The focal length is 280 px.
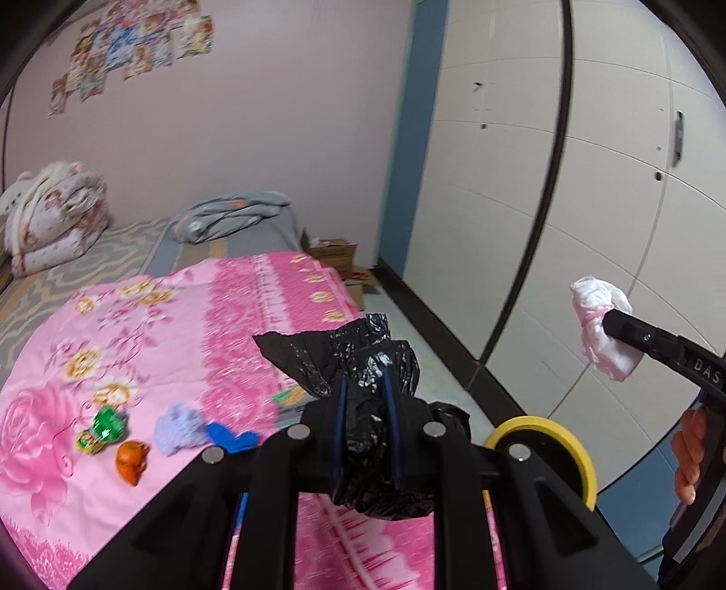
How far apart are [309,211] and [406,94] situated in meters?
0.969

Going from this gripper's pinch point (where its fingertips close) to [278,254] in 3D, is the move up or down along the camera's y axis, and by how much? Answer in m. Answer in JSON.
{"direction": "up", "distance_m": 0.212}

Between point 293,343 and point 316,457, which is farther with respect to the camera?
point 293,343

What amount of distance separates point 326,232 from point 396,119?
878 mm

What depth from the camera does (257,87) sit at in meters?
1.084

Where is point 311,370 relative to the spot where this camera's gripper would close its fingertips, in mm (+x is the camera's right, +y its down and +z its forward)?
(-28, -2, 15)

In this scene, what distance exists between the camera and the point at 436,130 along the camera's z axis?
1142 millimetres

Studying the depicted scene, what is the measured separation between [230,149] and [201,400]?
1452mm

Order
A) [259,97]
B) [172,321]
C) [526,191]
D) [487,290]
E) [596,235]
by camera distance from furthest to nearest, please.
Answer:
[259,97] > [487,290] > [526,191] > [596,235] > [172,321]

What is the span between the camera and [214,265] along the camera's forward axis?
2.377ft

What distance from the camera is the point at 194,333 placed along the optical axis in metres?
0.478

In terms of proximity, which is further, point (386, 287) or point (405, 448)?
point (386, 287)

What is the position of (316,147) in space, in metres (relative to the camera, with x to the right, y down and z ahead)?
(-0.274, -0.940, 1.418)

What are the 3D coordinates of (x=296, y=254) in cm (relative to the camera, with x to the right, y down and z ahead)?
(-21.5, -17.4, 86.9)

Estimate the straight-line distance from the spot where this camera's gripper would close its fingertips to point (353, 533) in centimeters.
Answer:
23.3

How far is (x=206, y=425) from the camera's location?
0.321m

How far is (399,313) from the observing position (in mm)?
1717

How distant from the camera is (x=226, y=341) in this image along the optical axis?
1.554 feet

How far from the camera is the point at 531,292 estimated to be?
0.837 m

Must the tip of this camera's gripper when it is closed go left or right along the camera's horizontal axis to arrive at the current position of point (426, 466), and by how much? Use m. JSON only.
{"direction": "right", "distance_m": 0.017}

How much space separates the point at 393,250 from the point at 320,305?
1.201m

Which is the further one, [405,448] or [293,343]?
[293,343]

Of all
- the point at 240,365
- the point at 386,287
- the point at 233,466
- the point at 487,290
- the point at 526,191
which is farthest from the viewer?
the point at 386,287

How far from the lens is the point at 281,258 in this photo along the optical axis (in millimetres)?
825

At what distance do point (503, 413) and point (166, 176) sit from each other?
2089 mm

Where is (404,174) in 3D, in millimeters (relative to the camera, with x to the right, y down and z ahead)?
(246, -789, 1486)

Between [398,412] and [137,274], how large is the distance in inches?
40.72
